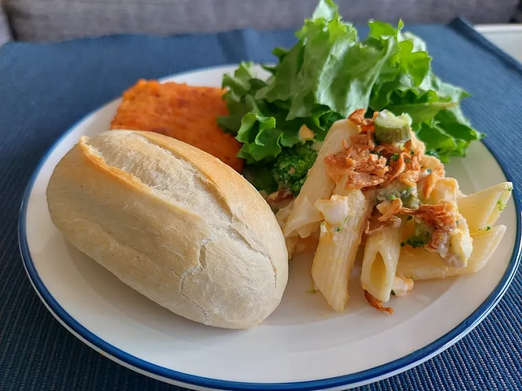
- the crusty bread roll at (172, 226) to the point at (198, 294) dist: 1.1 inches
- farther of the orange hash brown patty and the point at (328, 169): The orange hash brown patty
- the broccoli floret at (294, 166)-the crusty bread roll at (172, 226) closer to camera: The crusty bread roll
